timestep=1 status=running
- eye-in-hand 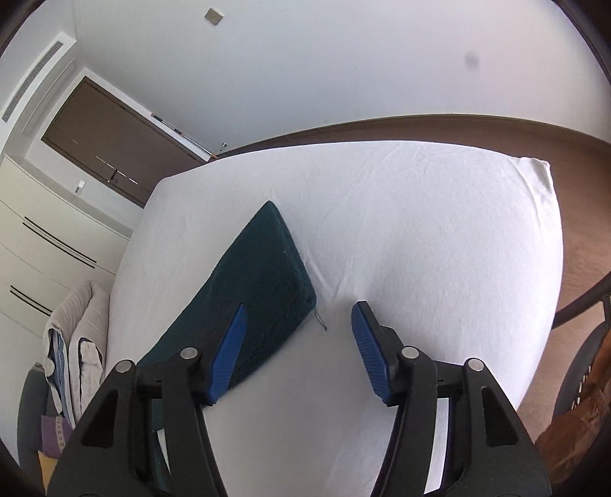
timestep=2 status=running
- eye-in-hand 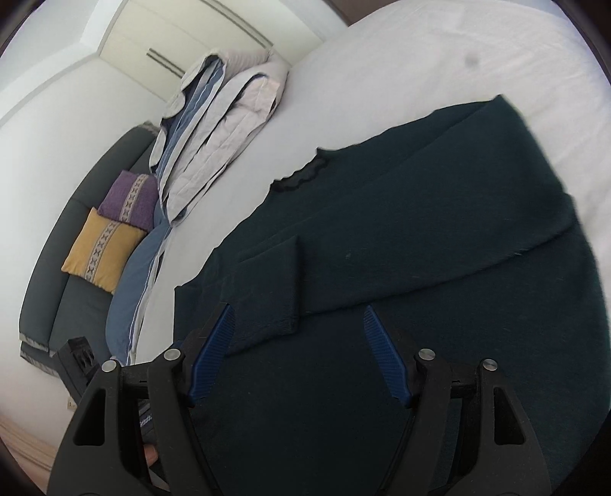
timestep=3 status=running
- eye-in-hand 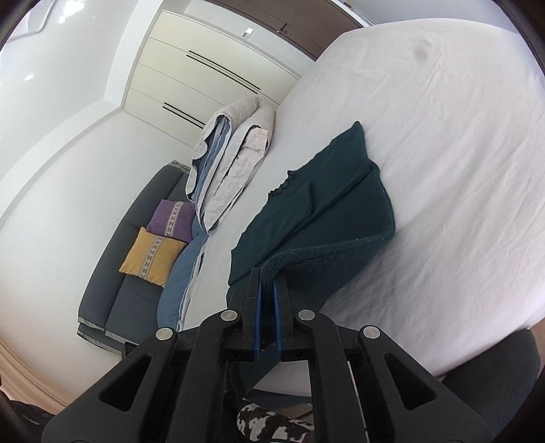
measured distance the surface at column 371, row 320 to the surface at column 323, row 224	0.19m
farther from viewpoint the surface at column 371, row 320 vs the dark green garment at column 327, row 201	The dark green garment at column 327, row 201
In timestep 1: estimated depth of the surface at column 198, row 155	2.37m
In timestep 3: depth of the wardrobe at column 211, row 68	1.74m
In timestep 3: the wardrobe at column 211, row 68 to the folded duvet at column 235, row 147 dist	1.53m
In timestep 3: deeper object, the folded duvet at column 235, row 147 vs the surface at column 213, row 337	The folded duvet at column 235, row 147
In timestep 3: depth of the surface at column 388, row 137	0.30m
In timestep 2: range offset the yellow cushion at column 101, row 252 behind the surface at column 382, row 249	0.68m
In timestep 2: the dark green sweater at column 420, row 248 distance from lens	0.15m
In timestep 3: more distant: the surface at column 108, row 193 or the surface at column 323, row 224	The surface at column 108, row 193
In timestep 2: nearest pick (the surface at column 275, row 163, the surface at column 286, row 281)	The surface at column 286, row 281
